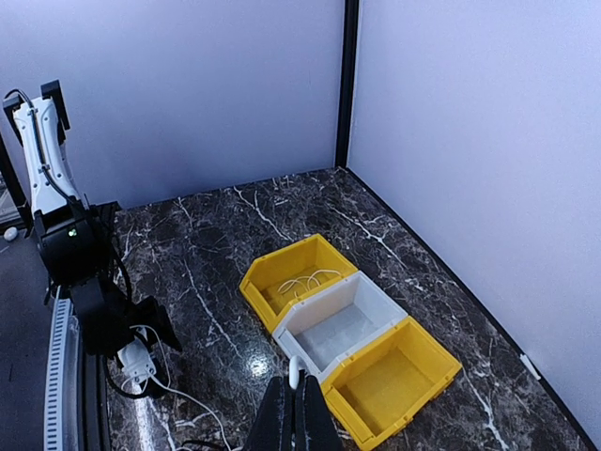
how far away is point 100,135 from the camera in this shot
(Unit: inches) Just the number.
28.7
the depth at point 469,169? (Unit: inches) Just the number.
22.5
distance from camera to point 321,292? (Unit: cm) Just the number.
50.9
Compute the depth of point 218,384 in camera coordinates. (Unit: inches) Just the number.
17.9
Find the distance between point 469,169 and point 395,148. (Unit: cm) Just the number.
24.6
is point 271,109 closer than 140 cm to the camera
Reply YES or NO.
YES
